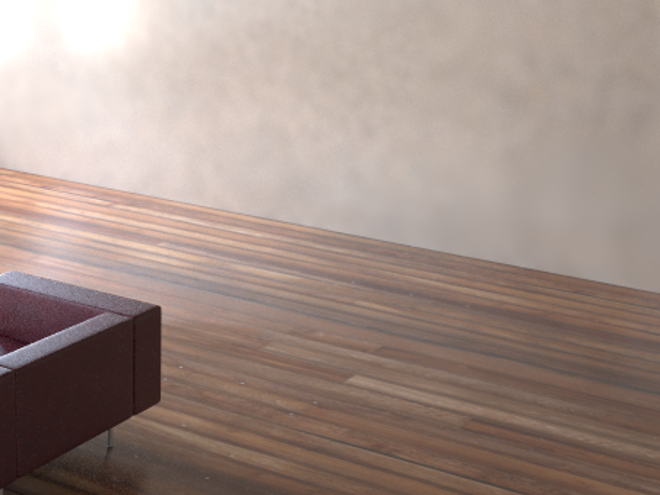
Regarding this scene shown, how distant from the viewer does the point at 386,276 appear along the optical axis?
805 cm

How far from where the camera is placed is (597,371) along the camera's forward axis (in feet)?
21.9

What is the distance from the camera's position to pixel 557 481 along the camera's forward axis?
549cm

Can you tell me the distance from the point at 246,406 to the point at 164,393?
413 millimetres

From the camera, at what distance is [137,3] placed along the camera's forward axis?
30.8 ft

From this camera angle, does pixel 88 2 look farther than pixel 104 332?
Yes

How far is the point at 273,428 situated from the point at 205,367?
79cm

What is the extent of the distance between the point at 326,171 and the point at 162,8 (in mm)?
1742

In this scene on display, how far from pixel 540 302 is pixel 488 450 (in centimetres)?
207

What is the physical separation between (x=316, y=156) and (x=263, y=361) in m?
2.58

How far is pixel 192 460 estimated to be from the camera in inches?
219

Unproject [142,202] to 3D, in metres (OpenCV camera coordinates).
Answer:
(-1.39, -0.34, 9.57)

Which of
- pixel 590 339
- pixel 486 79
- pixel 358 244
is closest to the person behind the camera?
pixel 590 339

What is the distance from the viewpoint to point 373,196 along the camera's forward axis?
28.8ft

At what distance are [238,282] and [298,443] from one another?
7.31 ft

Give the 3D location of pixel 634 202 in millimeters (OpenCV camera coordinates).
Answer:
(1847, -277, 7851)

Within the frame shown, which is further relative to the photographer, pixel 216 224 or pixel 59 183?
pixel 59 183

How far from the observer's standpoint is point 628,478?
5538mm

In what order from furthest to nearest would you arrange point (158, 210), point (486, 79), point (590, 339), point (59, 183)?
point (59, 183)
point (158, 210)
point (486, 79)
point (590, 339)

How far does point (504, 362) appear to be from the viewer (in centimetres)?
674

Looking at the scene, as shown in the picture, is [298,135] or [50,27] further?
[50,27]

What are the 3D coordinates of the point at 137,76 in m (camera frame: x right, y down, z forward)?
(-1.43, -1.27, 9.55)

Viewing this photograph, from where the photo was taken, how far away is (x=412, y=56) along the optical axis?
8.37 m
